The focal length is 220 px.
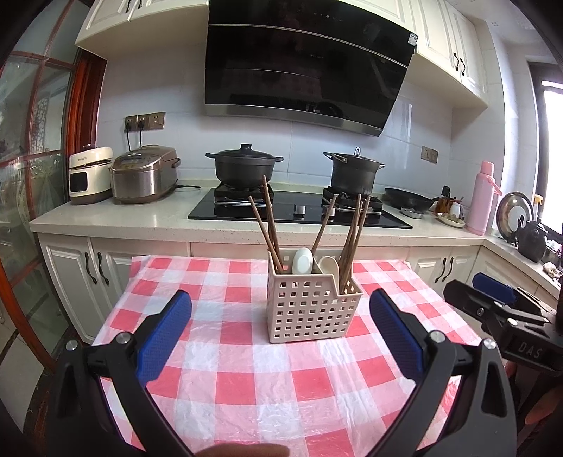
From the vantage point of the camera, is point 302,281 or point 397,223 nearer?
point 302,281

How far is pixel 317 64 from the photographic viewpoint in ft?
2.37

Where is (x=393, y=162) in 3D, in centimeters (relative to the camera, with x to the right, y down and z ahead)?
(71.1, -43.3, 118.5)

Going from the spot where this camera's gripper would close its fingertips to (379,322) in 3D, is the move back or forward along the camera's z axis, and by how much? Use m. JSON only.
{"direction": "back", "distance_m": 0.035}

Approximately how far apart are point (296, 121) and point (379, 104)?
452 millimetres

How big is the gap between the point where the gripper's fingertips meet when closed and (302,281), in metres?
0.17

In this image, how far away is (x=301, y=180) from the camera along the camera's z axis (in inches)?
45.60

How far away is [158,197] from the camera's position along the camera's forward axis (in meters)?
0.77

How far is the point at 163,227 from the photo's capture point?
0.54 meters

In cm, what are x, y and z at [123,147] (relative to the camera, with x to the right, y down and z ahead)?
(-88.7, -47.3, 92.3)

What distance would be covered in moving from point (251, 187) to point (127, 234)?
46.3 cm

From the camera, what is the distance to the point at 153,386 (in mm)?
216

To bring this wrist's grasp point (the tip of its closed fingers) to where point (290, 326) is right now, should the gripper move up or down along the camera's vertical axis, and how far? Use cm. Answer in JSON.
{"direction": "down", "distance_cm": 11.8}

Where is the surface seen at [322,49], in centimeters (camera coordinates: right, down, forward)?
(17.4, -76.8, 66.1)

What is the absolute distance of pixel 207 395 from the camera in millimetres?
228

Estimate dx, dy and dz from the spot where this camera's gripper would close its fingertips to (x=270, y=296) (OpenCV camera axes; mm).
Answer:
(-16, 70, 205)

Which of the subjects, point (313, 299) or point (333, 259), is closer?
point (313, 299)

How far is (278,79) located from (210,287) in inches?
33.80

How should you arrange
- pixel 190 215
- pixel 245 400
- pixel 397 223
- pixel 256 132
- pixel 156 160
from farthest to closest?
pixel 256 132
pixel 397 223
pixel 156 160
pixel 190 215
pixel 245 400

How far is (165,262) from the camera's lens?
0.55 meters

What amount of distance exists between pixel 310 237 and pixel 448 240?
0.62m

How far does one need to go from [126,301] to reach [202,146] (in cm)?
87.7

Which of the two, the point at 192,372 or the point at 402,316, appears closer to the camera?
the point at 402,316

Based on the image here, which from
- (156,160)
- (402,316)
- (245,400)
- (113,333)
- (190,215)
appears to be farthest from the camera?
(156,160)

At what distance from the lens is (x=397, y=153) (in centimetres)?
116.4

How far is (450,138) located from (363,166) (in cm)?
112.9

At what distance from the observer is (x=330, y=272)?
34.8cm
